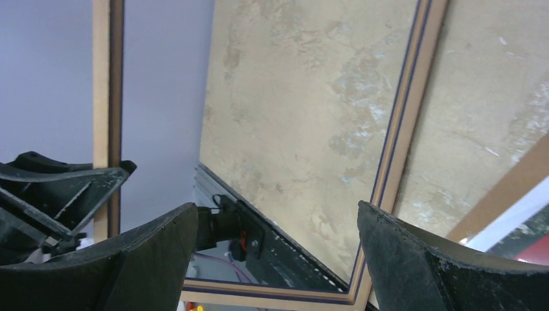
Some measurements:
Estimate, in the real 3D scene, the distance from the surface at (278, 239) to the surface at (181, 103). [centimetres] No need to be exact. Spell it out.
Forty-eight centimetres.
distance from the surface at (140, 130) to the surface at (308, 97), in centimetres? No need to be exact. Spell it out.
Fifty centimetres.
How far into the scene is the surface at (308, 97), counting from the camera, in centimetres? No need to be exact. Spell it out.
Forty-five centimetres.
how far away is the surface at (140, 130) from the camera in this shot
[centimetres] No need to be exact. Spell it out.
Seventy-four centimetres.
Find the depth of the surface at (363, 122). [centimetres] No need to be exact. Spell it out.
Thirty-seven centimetres.
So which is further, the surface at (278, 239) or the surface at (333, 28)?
The surface at (278, 239).
